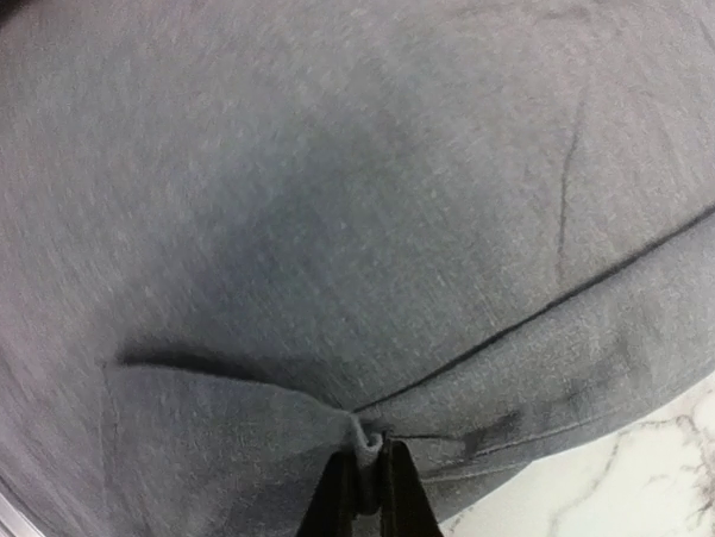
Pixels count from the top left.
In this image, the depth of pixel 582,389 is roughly 10 centimeters.
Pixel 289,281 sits 10 centimeters from the camera.
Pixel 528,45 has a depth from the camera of 10 centimeters.
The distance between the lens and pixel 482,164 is 10 centimeters.
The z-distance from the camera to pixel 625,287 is 10 centimeters.
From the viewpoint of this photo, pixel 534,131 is 10 centimeters away.
